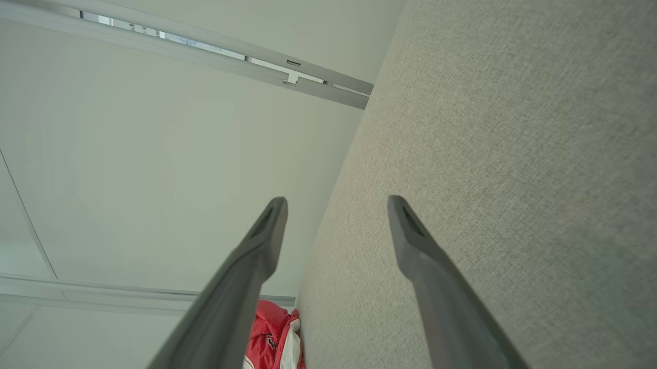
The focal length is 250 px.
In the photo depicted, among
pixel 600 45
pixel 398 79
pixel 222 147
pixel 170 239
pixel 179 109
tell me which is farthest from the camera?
pixel 170 239

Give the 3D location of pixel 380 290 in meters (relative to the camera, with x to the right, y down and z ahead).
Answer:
(0.054, 0.111, 0.262)

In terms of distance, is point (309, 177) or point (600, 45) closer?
point (600, 45)

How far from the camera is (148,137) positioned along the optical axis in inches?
27.90

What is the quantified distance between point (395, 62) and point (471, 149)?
20.6 centimetres

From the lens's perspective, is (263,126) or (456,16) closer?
(456,16)

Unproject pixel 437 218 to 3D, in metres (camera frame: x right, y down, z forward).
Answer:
(0.087, 0.028, 0.201)

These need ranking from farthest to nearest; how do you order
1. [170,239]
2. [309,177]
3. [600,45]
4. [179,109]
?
[170,239], [309,177], [179,109], [600,45]

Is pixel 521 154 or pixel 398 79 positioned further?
pixel 398 79

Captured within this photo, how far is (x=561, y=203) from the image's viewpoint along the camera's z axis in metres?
0.12

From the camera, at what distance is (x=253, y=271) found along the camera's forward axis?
76 millimetres

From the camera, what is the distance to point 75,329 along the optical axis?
1.01 meters

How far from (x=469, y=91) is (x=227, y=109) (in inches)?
25.48

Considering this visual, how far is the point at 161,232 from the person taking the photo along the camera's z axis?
90.2cm

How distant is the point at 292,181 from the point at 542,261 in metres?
0.76

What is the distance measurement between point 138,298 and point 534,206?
52.16 inches

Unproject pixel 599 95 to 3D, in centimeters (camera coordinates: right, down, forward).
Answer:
(12.9, -4.2, 11.4)

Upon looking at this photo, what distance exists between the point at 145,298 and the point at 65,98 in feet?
2.62

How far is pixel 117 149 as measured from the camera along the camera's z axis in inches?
28.23

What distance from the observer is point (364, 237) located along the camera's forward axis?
316 millimetres

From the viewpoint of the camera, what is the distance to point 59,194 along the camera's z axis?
771 millimetres

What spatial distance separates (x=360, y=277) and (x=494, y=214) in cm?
18.8

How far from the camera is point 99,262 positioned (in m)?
0.94
